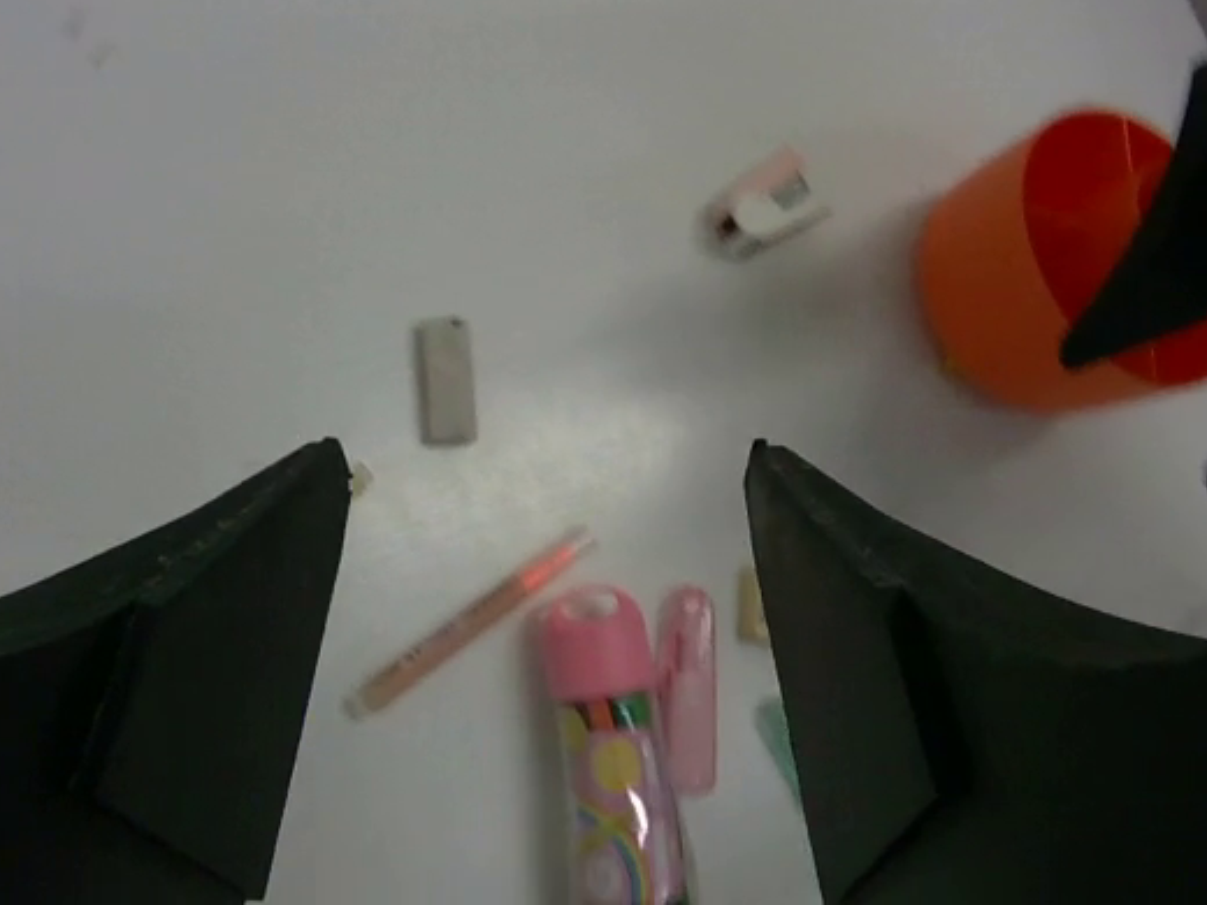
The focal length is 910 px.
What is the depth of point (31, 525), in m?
0.331
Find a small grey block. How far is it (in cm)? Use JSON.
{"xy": [444, 337], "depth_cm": 40.0}
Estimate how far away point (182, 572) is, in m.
0.091
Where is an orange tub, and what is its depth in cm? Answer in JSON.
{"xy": [1022, 244], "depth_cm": 42.3}
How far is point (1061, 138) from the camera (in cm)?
46.6
